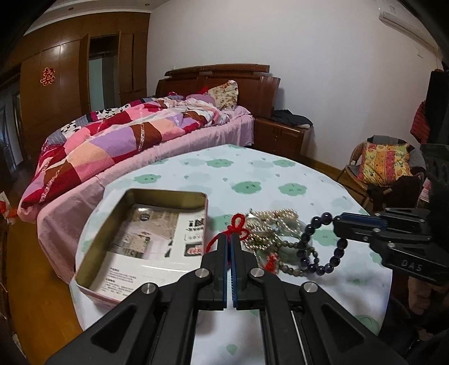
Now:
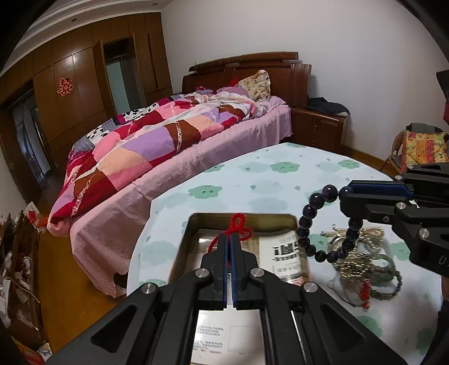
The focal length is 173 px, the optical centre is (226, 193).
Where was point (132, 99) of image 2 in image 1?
[108, 97]
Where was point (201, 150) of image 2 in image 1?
[160, 152]
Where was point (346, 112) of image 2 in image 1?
[309, 125]
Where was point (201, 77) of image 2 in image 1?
[175, 82]
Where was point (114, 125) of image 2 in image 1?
[86, 121]
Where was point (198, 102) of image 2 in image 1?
[166, 107]
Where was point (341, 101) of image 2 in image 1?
[306, 114]
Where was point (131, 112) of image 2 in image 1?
[104, 111]
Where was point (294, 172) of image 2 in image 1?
[226, 167]
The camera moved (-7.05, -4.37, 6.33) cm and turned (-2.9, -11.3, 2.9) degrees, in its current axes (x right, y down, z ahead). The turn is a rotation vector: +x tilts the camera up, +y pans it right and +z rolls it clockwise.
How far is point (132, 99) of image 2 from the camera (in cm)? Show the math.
In image 1: (108, 97)
Lens distortion: too large to triangulate
Depth ~ 281.4 cm
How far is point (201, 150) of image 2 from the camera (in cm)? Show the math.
In image 1: (160, 152)
Lens distortion: too large to triangulate
Depth ~ 91.0 cm
